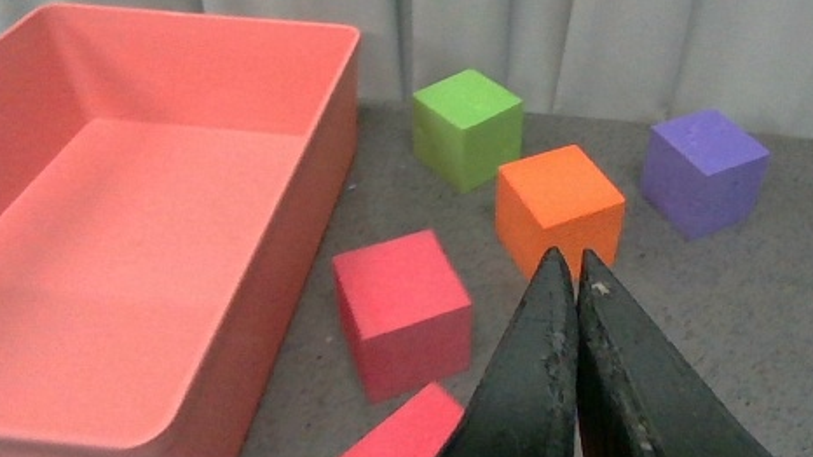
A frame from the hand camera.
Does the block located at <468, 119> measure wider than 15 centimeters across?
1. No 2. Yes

1

